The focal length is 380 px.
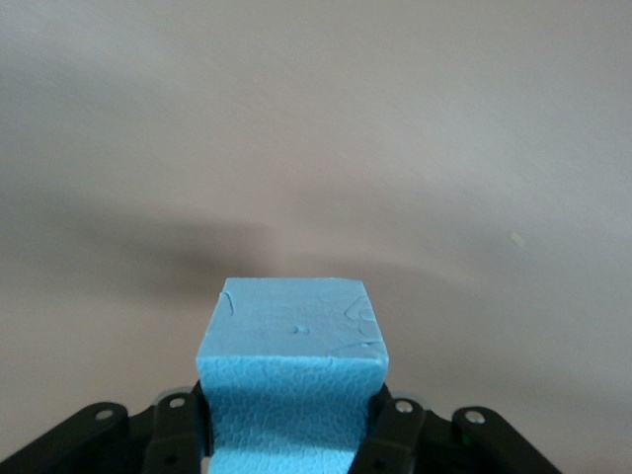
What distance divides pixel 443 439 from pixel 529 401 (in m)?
0.281

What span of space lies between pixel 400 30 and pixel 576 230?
0.652 ft

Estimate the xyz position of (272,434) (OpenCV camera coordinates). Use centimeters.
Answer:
(-1.5, 6.3, 12.4)

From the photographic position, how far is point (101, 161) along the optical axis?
23.5 centimetres

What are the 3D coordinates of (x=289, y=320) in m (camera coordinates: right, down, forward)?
(-0.010, 0.028, 0.135)

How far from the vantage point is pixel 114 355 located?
271 millimetres

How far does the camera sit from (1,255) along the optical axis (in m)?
0.243

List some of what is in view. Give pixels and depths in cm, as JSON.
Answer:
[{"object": "sky-blue block", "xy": [291, 365], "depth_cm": 11.5}]

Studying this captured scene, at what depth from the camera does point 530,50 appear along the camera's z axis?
248mm

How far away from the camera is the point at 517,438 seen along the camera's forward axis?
10.1 centimetres

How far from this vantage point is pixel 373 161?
10.05 inches

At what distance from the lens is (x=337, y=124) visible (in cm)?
24.6

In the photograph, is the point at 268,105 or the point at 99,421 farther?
the point at 268,105

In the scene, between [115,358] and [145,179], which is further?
[115,358]

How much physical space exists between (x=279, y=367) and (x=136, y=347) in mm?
199

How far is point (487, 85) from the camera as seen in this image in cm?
25.0

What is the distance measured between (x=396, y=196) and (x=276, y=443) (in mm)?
183
